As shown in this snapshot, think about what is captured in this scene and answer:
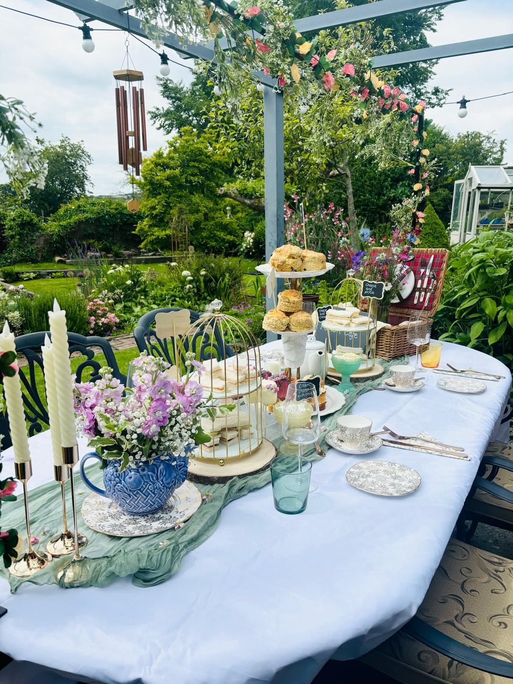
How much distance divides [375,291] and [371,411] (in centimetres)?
65

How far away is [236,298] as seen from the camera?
667 centimetres

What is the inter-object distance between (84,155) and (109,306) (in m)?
11.9

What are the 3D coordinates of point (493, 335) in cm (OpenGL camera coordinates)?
(163, 4, -335)

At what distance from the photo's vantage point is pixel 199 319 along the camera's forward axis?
1.56 meters

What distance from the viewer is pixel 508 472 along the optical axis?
283 centimetres

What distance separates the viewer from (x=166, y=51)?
3617 millimetres

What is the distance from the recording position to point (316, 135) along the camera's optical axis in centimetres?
560

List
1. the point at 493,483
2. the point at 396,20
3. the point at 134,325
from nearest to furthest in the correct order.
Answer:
the point at 493,483
the point at 134,325
the point at 396,20

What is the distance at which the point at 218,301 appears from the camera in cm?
148

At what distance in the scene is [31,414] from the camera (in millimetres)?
1850

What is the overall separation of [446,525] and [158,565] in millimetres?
681

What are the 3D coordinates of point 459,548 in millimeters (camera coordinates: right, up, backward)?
(653, -664, -1564)

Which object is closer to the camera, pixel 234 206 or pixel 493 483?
pixel 493 483

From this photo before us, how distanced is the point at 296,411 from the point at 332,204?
6.25 metres

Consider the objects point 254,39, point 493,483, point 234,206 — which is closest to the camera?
point 493,483

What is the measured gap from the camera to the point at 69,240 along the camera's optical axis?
11.6 metres

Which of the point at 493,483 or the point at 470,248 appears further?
the point at 470,248

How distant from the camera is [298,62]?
2.69 meters

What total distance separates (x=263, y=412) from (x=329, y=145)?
6.29 metres

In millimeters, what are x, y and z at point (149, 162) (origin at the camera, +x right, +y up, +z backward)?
(-1810, 3039, -8219)

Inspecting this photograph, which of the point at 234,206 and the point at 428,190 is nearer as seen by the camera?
the point at 428,190

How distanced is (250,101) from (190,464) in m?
6.51
